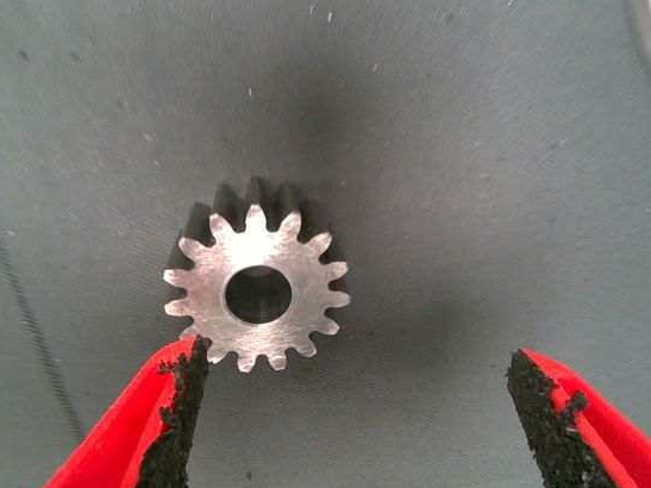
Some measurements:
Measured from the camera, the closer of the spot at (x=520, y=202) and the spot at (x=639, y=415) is the spot at (x=520, y=202).
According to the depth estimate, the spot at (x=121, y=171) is 111 mm from the camera.
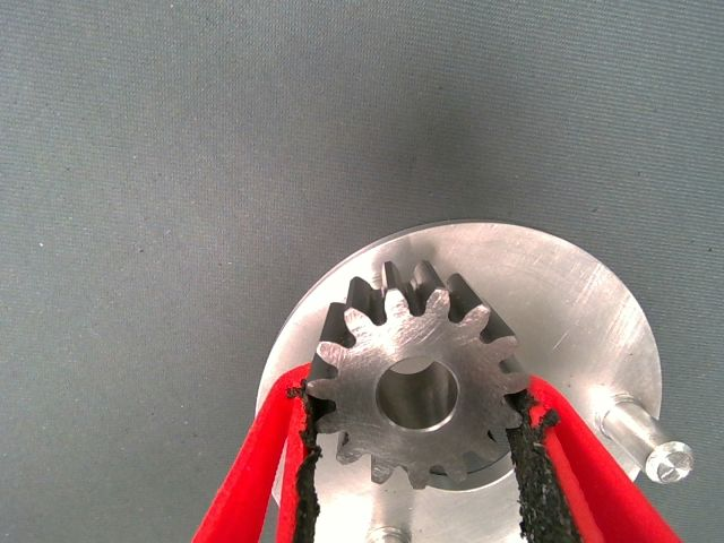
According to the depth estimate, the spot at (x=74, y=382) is 137 mm from the camera.
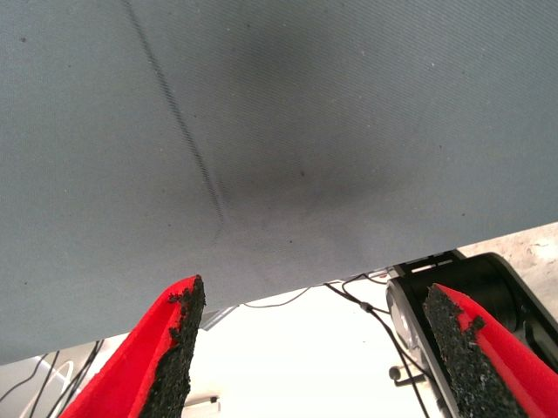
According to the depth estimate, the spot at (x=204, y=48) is 137 mm from the camera.
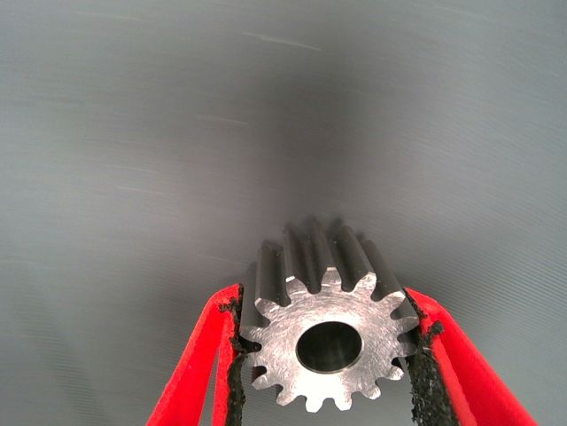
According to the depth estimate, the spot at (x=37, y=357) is 109 mm from the camera.
